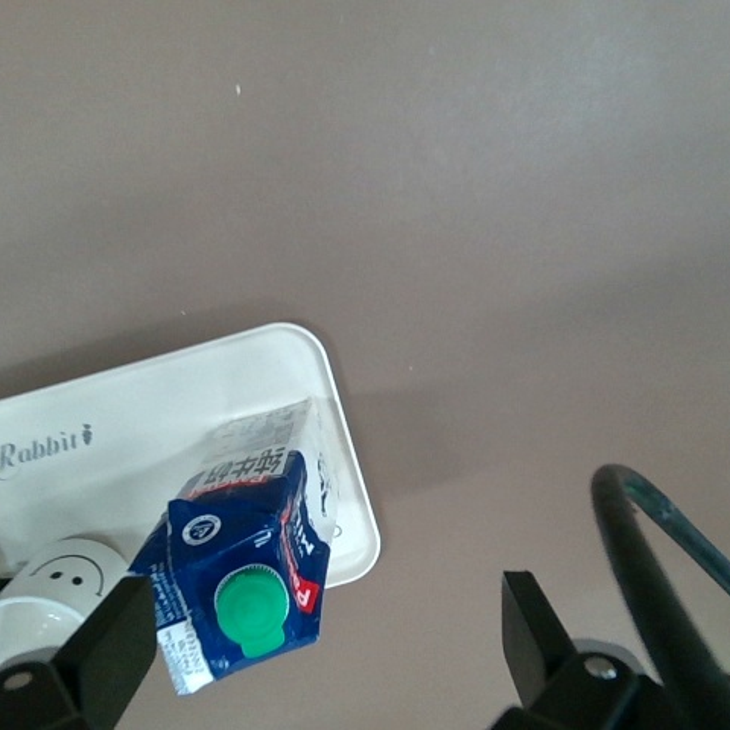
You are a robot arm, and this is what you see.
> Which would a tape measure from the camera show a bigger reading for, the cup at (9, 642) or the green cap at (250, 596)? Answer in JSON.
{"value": "the cup"}
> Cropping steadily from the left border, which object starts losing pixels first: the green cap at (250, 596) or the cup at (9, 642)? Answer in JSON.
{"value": "the cup"}
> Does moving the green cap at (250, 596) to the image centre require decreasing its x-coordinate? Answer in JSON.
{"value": "no"}
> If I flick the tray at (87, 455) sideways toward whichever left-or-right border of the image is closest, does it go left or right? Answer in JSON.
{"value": "left"}
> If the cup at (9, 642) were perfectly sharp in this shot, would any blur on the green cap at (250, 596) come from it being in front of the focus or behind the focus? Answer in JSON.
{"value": "in front of the focus"}
